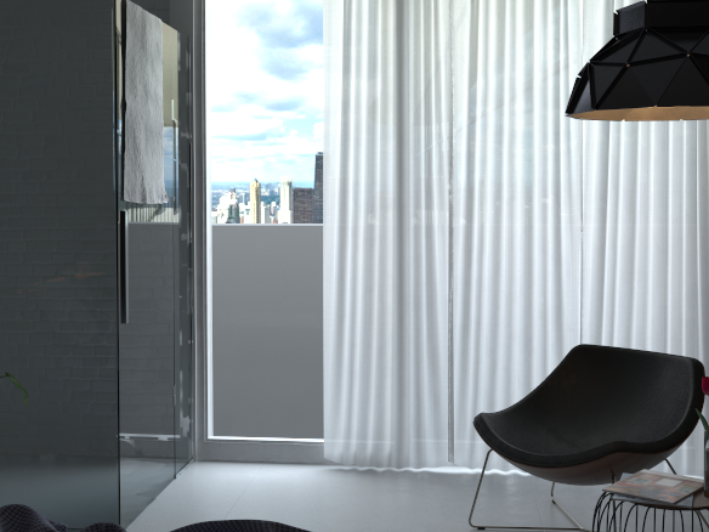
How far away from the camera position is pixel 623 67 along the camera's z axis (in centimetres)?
299

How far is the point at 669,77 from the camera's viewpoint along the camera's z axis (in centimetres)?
294

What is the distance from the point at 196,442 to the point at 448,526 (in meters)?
1.55

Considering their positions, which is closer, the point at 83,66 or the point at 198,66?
the point at 83,66

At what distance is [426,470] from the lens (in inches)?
205

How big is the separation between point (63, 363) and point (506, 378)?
2.10 metres

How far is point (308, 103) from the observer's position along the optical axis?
526cm

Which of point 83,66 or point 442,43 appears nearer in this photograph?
point 83,66

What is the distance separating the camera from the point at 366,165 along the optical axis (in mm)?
5157

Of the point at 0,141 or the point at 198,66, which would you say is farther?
the point at 198,66

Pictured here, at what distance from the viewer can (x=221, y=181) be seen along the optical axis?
5.33 meters

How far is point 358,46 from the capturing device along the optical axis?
16.7 ft

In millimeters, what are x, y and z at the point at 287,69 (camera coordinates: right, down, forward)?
(-333, -968, 5264)

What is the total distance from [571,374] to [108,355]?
1933 mm

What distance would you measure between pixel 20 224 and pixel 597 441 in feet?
8.07

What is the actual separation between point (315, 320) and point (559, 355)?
1193 mm

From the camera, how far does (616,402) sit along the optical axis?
14.7ft

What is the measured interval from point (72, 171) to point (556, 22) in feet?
7.63

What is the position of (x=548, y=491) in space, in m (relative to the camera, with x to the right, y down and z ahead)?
(0.87, 1.01, 4.86)

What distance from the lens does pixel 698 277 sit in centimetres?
505

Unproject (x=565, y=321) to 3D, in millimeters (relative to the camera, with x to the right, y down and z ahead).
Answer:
(995, 260, 5117)
